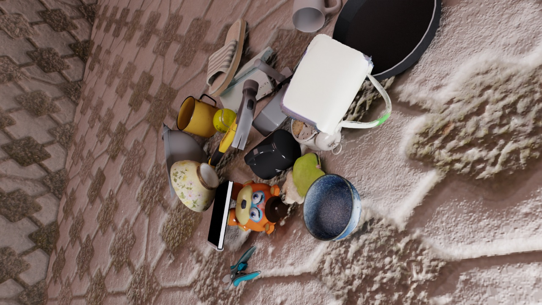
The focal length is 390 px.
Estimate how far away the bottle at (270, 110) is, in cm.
83.8
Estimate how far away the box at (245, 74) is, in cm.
101.4
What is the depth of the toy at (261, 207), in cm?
83.1
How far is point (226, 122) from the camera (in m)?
0.992
